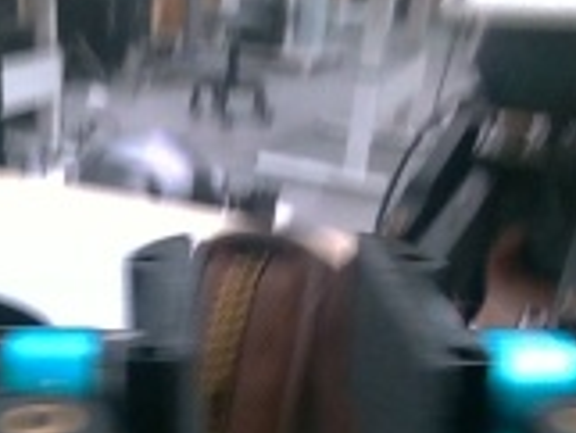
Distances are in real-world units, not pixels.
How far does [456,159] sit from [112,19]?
3605 mm

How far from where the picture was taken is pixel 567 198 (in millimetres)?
240

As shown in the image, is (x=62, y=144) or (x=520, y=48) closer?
(x=520, y=48)

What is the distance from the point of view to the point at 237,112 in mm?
3763

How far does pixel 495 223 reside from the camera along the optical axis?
0.25 metres

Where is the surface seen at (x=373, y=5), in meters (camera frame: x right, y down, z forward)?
(0.291, -0.736, 2.873)

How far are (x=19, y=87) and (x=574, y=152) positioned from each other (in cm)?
255.5

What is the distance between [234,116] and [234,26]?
1.617 ft

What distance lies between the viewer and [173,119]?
11.476ft

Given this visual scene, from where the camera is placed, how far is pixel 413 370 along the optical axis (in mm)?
90

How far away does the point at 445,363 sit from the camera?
0.09 m

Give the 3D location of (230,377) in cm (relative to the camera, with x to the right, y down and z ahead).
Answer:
(-0.8, 2.3, 11.0)

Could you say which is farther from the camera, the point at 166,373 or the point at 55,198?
the point at 55,198

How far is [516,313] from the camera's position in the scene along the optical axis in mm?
252

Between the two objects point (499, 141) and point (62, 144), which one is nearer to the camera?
point (499, 141)

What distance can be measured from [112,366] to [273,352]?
31 mm

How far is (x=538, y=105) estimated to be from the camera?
23.8 cm

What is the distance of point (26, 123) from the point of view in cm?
283.7

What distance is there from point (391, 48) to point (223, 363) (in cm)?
293.2

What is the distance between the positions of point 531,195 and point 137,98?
3659 millimetres

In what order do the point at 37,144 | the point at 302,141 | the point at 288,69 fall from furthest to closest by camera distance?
1. the point at 288,69
2. the point at 302,141
3. the point at 37,144

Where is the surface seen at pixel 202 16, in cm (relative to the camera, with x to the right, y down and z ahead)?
(-42.6, -95.9, 383.6)

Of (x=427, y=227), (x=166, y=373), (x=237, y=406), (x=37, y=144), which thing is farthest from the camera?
(x=37, y=144)
